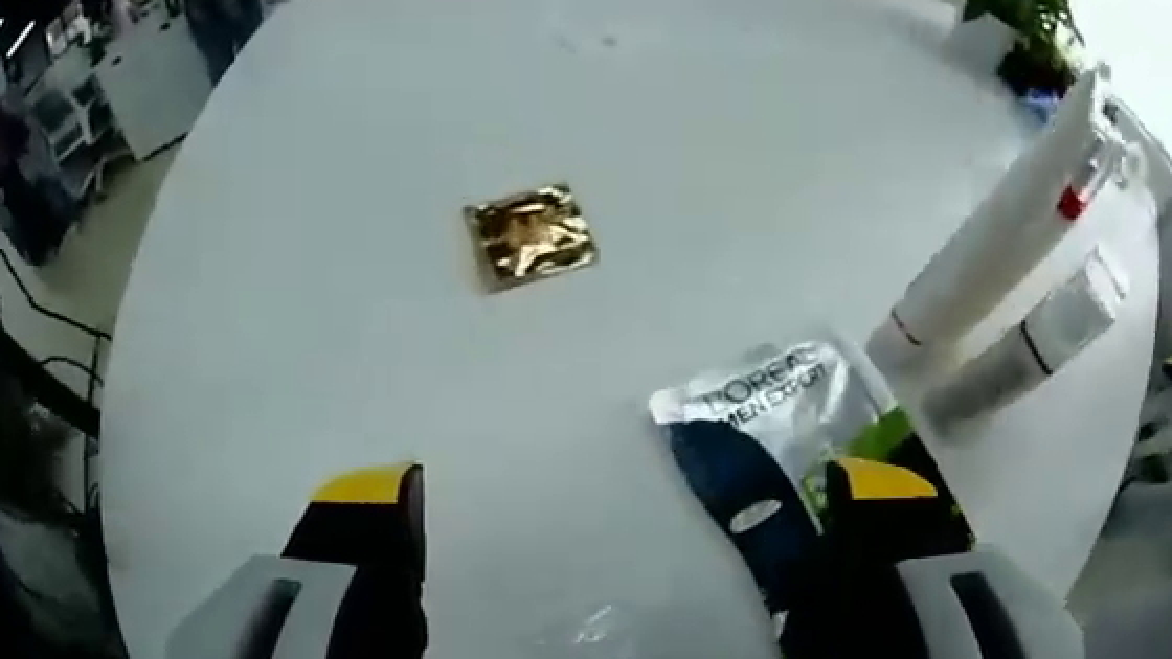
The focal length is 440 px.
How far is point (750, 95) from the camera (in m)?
0.350
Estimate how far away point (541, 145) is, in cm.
28.6
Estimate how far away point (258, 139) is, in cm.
29.0
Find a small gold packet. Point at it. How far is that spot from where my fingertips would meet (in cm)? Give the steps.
Where the fingertips would meet: pixel (602, 450), depth ≈ 12.4 cm
Small gold packet: pixel (530, 235), depth ≈ 23.9 cm
Ahead = object depth - fingertip depth = 23.9 - 12.4 = 11.5 cm
Right of the fingertips ≈ -4.1 cm
Down from the fingertips ≈ -7.4 cm
Total distance = sqrt(ahead^2 + right^2 + down^2) = sqrt(11.5^2 + (-4.1)^2 + (-7.4)^2) = 14.3 cm
